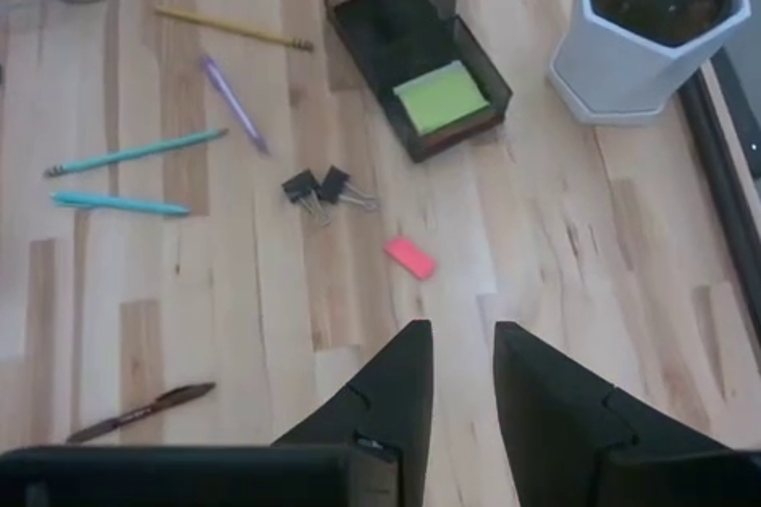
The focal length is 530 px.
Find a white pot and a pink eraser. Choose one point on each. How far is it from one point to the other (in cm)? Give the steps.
White pot: at (618, 75), depth ≈ 44.5 cm
Pink eraser: at (417, 262), depth ≈ 49.3 cm
Offset across the image ≈ 23.5 cm
Depth offset = 49.3 - 44.5 = 4.8 cm
Straight-line distance = sqrt(offset across the image^2 + depth offset^2) = sqrt(23.5^2 + 4.8^2) = 24.0 cm
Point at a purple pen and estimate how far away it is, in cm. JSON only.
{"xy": [209, 63], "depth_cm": 55.4}
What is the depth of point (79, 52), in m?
0.56
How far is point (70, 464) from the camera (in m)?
0.04
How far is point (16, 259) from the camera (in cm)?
50.2
